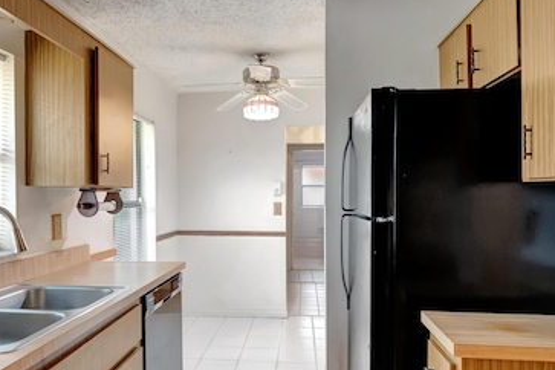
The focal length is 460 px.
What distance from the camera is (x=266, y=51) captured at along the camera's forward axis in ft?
11.8

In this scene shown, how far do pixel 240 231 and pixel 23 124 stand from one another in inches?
113

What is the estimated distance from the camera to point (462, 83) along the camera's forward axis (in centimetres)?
230

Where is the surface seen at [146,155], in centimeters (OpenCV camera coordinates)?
(-124, -28, 421)

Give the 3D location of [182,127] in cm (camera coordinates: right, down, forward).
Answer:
(-104, -62, 490)

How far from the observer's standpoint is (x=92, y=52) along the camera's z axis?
231 centimetres

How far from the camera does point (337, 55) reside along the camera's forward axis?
2.71 m

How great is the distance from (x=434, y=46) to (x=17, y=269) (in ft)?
8.30

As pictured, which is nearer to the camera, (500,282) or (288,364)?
(500,282)

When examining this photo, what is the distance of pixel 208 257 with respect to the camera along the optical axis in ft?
16.0

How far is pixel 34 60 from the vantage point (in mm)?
2271

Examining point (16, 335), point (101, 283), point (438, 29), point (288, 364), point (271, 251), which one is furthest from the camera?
point (271, 251)

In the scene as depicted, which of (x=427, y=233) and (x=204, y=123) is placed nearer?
(x=427, y=233)

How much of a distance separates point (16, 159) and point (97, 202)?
0.65 meters

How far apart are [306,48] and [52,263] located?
7.72 feet

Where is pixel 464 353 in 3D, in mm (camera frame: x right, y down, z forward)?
(501, 459, 1317)

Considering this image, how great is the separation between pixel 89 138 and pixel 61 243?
0.71m

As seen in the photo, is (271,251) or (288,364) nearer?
(288,364)

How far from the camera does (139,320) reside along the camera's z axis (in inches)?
83.0

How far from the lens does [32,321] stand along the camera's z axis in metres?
1.70

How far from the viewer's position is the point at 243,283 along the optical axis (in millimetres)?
4856

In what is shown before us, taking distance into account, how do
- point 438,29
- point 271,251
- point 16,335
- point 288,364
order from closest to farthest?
point 16,335 < point 438,29 < point 288,364 < point 271,251

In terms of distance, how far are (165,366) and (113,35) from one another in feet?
7.22
